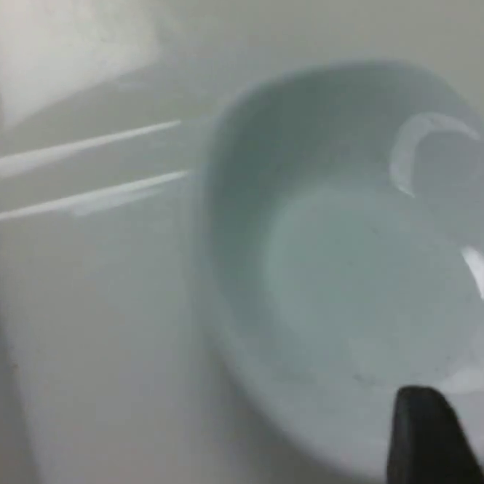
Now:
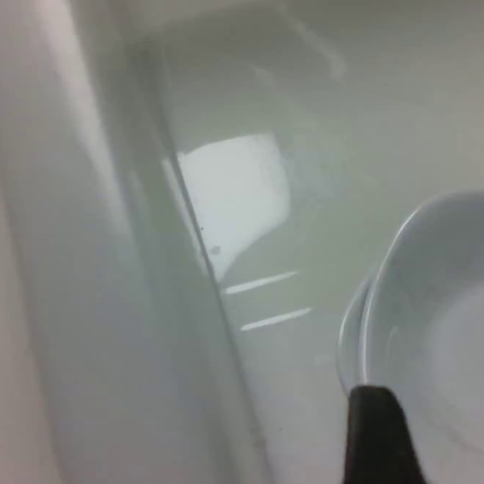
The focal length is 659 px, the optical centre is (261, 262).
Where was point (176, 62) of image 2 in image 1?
out of view
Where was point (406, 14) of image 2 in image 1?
out of view
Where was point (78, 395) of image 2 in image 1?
out of view
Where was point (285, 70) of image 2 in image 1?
out of view
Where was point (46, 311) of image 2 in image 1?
out of view
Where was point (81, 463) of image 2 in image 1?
out of view
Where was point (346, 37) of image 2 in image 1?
out of view
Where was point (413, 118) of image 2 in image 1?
out of view
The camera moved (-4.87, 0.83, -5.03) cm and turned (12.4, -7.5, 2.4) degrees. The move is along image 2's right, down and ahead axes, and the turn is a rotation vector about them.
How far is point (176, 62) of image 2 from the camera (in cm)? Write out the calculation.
Match in image 1: out of view, so can't triangulate
Depth ≈ 34.9 cm
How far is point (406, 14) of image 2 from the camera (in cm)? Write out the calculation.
Match in image 1: out of view, so can't triangulate
Depth ≈ 36.0 cm
